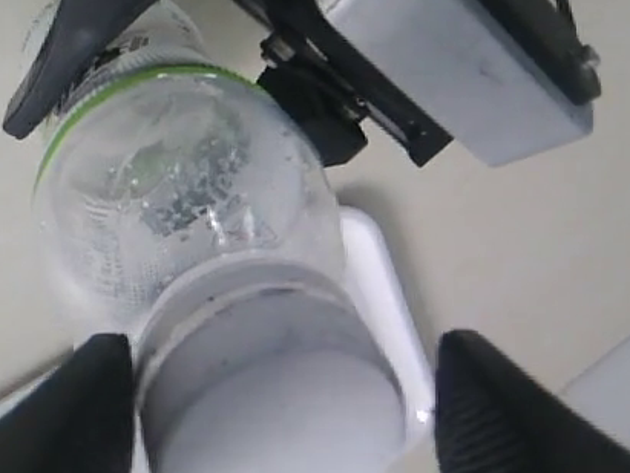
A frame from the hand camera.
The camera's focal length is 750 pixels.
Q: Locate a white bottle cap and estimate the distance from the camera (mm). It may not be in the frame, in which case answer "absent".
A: (265,447), 114 mm
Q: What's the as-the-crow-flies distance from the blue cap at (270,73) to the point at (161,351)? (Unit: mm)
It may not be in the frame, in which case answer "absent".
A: absent
